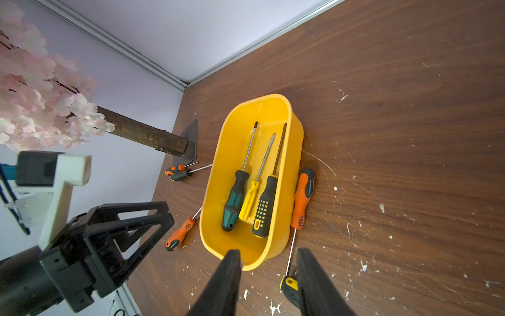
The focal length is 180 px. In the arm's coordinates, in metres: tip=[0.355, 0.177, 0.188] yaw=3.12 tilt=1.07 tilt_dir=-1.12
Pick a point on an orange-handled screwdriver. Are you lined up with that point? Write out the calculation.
Orange-handled screwdriver: at (303, 196)
Spot straight below the gripper: (351, 253)
Gap right in the picture ≈ -0.046 m
Gap up in the picture ≈ 0.069 m
Picture right, in the arm's axes = (cos(yaw), sin(yaw)) = (cos(3.12), sin(3.12)) = (-1.000, 0.022)
Picture up, in the arm's axes = (-sin(yaw), cos(yaw)) = (-0.022, -1.000)
Move = gap right × picture right + gap up × picture up = -0.046 × (-1.000, 0.022) + 0.069 × (-0.022, -1.000) = (0.044, -0.070) m
Target = tip + move = (0.355, 0.177) + (0.044, -0.070) = (0.399, 0.107) m
Length of the move = √(0.044² + (-0.070)²) = 0.083 m
Lined up (within 0.02 m)? 0.083 ≥ 0.02, so no
